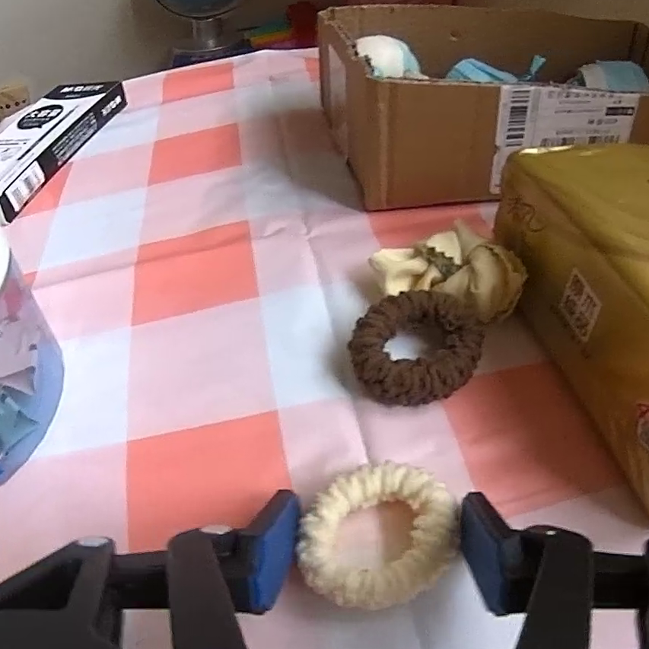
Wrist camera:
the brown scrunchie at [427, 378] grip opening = 4.8 cm
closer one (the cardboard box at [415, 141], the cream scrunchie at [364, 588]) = The cream scrunchie
